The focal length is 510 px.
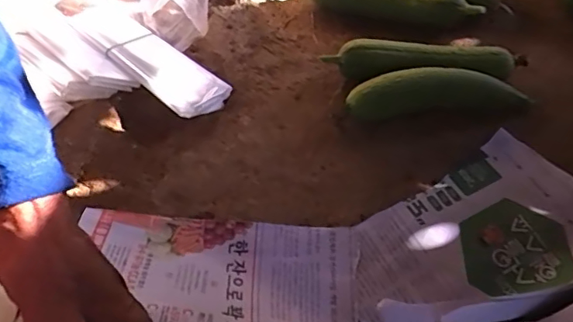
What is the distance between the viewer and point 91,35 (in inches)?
25.68

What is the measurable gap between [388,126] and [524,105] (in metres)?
0.17

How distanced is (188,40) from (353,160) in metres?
0.29

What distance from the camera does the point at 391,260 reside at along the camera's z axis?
1.659 ft

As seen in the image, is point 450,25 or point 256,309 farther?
point 450,25

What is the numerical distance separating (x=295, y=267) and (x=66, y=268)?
0.26 meters

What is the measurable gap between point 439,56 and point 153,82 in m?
0.34

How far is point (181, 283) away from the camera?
1.520 ft

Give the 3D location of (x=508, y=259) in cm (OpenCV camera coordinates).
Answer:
(22.3, 9.9, 49.8)

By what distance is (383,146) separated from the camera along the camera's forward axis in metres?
0.58

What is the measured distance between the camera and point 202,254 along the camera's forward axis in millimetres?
505

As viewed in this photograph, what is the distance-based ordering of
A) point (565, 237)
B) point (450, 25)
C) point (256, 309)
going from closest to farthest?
point (256, 309) < point (565, 237) < point (450, 25)

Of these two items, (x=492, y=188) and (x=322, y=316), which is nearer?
(x=322, y=316)

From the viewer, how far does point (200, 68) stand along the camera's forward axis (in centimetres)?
64.8

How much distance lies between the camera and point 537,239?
1.674ft

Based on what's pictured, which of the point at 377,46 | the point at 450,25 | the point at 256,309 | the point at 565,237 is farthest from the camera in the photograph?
the point at 450,25

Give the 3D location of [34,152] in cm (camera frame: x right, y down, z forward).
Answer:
(-13.9, -0.5, 29.2)

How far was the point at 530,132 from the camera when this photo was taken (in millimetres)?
586

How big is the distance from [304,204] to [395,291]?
0.429 ft

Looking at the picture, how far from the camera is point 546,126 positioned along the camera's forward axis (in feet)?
1.93

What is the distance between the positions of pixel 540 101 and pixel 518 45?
0.08 m

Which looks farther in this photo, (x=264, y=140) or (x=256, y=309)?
(x=264, y=140)

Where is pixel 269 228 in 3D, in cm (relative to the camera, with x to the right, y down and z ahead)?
(-1.7, 6.9, 52.4)
